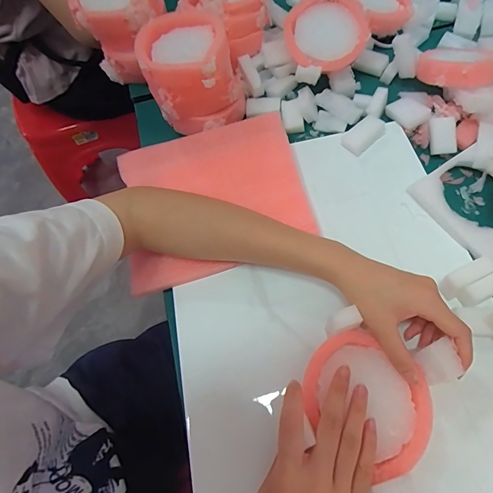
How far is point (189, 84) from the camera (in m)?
0.370
